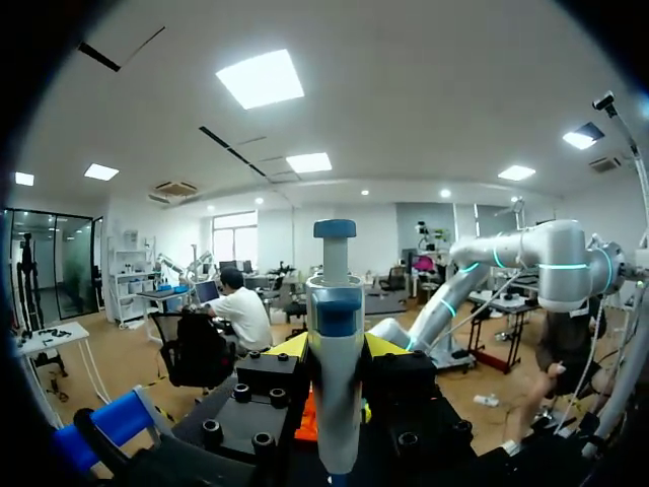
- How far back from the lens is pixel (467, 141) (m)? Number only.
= 2.12
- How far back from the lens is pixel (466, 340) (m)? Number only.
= 2.46
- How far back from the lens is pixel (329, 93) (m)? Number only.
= 1.53
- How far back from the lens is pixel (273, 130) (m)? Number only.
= 2.07
